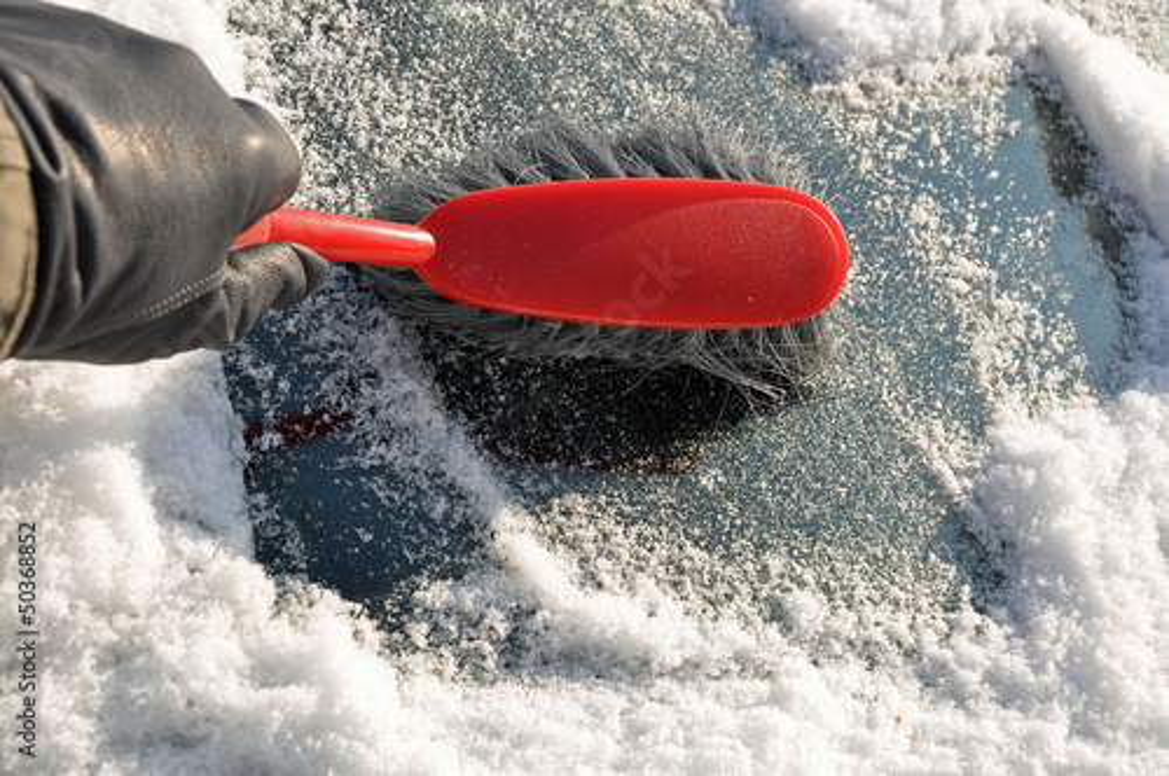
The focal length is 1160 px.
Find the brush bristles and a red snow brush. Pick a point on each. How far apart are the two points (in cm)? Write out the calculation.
Brush bristles: pixel (604, 342), depth ≈ 44.7 cm
Red snow brush: pixel (606, 248), depth ≈ 43.7 cm
Offset across the image ≈ 3.5 cm
Depth offset = 44.7 - 43.7 = 1.0 cm
Distance = √(offset across the image² + depth offset²) = √(3.5² + 1.0²) = 3.6 cm
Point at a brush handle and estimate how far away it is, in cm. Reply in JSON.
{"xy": [342, 237], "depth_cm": 41.0}
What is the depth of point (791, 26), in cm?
50.9
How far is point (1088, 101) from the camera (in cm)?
51.3
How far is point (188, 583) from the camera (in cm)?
42.5
